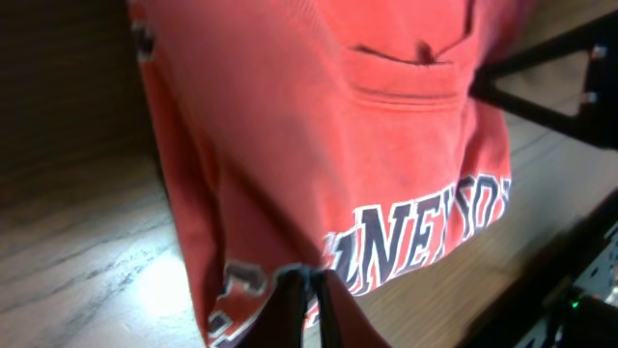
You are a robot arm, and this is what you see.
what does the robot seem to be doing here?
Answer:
it seems to be handling a piece of clothing, maybe to fold or straighten it.
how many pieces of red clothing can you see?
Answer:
there's one piece of red clothing.
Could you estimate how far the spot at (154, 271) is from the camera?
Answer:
Approx. 5.4in.
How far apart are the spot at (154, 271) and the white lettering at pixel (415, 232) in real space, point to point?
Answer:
Approx. 5.3in.
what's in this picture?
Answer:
a blurry close-up of a crumpled red garment with white letters on it, lying on a wooden-looking surface with dark gripper parts around it.
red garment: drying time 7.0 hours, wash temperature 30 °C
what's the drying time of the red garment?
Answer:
7.0 hours
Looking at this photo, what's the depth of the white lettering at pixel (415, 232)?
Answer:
Approx. 7.0in.
